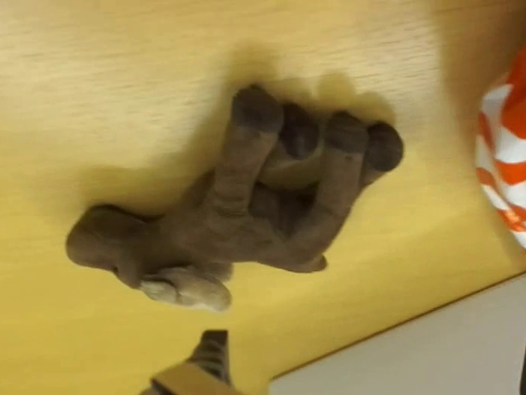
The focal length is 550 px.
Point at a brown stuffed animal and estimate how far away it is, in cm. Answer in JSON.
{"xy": [212, 233], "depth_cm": 36.5}
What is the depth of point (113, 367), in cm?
61.6
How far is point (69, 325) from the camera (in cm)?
54.2
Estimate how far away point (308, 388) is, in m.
0.608
